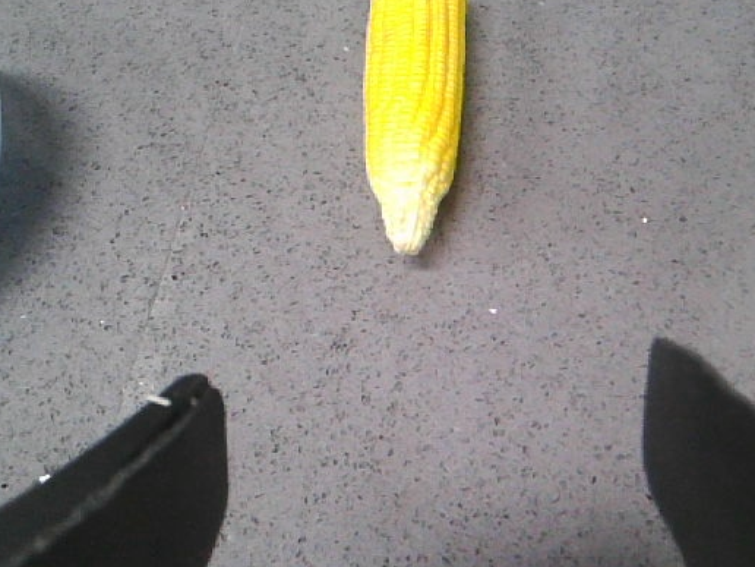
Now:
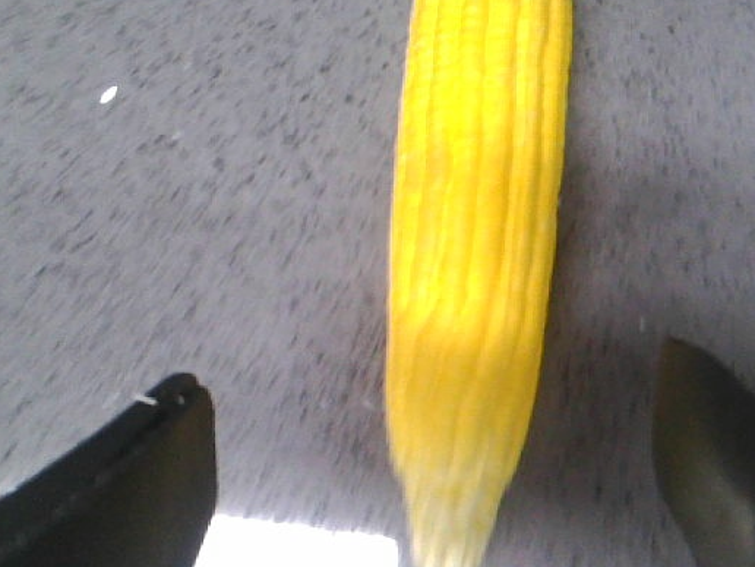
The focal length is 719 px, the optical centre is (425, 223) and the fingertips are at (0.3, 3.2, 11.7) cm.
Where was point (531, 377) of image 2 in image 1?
[453, 133]
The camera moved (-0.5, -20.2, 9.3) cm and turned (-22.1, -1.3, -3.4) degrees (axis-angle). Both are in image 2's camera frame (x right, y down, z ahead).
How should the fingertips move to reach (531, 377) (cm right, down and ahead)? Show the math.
In image 1: (453, 133)
Lens distortion: small
Without the rotation = (453, 133) rotated by (22.1, 1.3, 3.4) degrees = (490, -177)
Disparity in y = -177 - 377 = -554 px
Pixels from centre = -177 - 223 = -400 px
Depth = (focal length × move down - pixels from centre × move ahead) / disparity = (719 × (-20.2) - (-400) × 9.3) / (-554) = (-14523.8 - (-3720)) / (-554) = -10803.8 / (-554) = 19.5 cm
Right of the camera = (x - centre x) × depth / focal length = (531 - 425) × 19.5 / 719 = 2.9 cm
Down from the camera = (y - centre y) × depth / focal length = (377 - 223) × 19.5 / 719 = 4.2 cm
From the fingertips = (right, down, depth) - fingertips = (2.9, 4.2, 19.5) - (0.3, 3.2, 11.7) = (2.6, 1.0, 7.8) cm
If I closed now, would that point be between the fingertips? no
